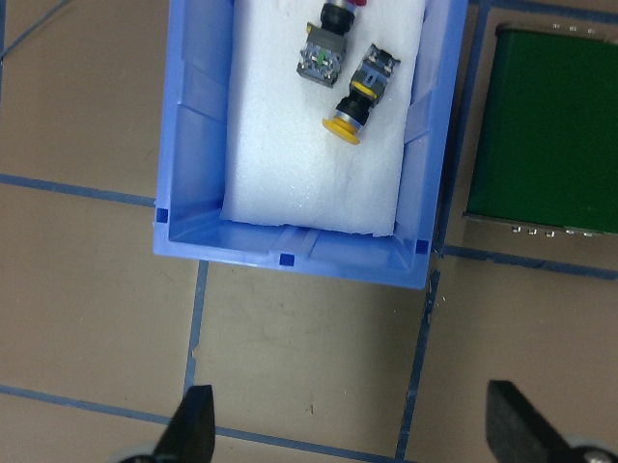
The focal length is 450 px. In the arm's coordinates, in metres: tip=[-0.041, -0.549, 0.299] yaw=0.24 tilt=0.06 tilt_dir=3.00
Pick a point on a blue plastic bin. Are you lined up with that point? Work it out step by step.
Blue plastic bin: pixel (189, 229)
Spot straight below the gripper: (342, 262)
Gap right in the image: about -0.124 m
Gap up in the image: about 0.045 m
Image right, in the arm's axes = (cos(yaw), sin(yaw)) = (cos(0.24), sin(0.24)) = (0.971, 0.238)
Image up, in the arm's axes = (-sin(yaw), cos(yaw)) = (-0.238, 0.971)
Move = gap right * image right + gap up * image up = -0.124 * (0.971, 0.238) + 0.045 * (-0.238, 0.971) = (-0.131, 0.014) m
Target = tip + move = (-0.041, -0.549) + (-0.131, 0.014) = (-0.172, -0.535) m
Length of the move = sqrt((-0.131)^2 + 0.014^2) = 0.132 m
Lined up (within 0.02 m)? 0.132 >= 0.02, so no
